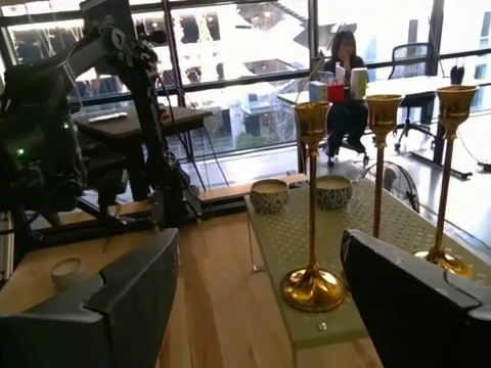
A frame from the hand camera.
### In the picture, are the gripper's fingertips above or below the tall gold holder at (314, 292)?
The gripper's fingertips appear above the tall gold holder at (314, 292) in the picture.

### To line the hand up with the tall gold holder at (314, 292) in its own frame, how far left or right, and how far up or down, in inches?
Aligning the claw with the tall gold holder at (314, 292) in the gripper's own frame takes 2.6 inches right and 6.3 inches down.

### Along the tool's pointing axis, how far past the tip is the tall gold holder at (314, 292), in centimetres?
17.2 centimetres along the approach axis.

